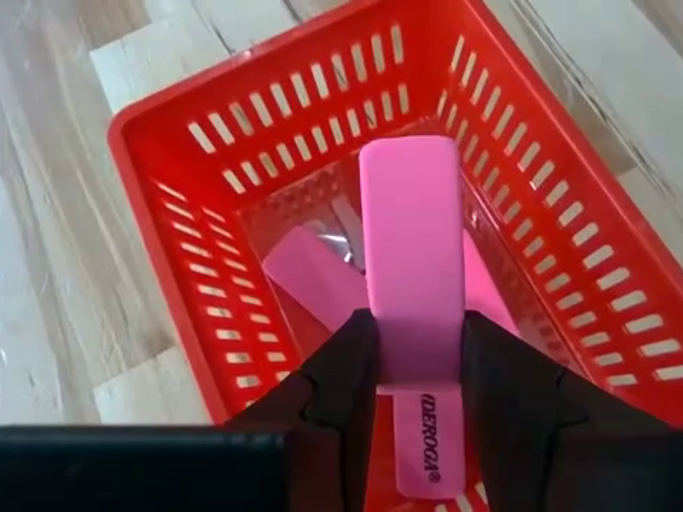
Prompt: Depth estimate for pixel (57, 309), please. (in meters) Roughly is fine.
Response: 0.19 meters

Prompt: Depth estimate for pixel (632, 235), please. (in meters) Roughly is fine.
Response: 0.11 meters

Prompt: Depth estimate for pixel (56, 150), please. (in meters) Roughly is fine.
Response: 0.21 meters

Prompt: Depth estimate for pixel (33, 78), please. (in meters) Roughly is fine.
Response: 0.22 meters

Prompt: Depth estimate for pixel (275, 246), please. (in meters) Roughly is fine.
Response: 0.18 meters

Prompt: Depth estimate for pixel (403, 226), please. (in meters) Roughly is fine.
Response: 0.10 meters

